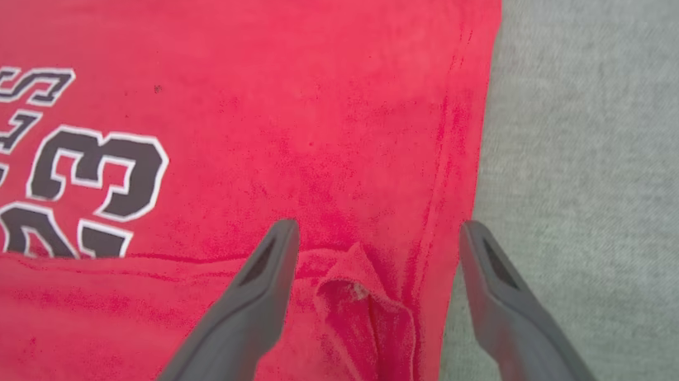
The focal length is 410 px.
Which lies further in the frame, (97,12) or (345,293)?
(97,12)

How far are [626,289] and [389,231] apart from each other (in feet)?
0.287

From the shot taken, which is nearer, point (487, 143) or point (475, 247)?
point (475, 247)

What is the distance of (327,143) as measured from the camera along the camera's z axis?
0.594 feet

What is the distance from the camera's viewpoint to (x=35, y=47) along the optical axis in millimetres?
257

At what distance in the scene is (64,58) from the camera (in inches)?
9.65

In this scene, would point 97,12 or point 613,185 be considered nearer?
point 613,185

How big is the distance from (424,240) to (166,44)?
17.7 centimetres

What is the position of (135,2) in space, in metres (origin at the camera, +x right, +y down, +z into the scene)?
(-0.124, -0.114, 0.246)

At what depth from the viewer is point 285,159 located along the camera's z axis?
0.184 meters

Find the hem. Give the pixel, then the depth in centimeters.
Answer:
[360, 293], 14.9 centimeters

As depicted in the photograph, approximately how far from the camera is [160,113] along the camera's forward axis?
0.211 m

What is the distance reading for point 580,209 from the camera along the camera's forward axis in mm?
149

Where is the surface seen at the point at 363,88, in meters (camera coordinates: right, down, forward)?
(0.011, -0.047, 0.186)

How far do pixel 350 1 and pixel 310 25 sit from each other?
0.024 meters

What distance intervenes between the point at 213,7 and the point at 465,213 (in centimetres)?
17.9

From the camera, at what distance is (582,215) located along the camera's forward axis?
0.488 feet

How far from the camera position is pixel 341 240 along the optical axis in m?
0.166
